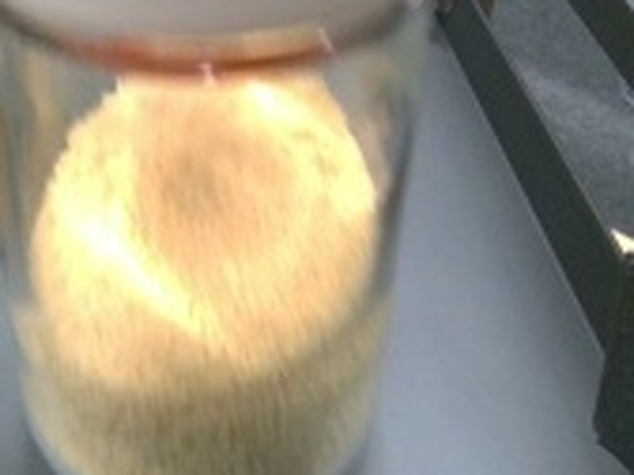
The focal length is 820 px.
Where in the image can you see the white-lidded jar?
(201,284)

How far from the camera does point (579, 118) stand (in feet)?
6.03

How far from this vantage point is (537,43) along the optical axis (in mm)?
2021

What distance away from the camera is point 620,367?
99mm

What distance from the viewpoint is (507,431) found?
0.809 feet
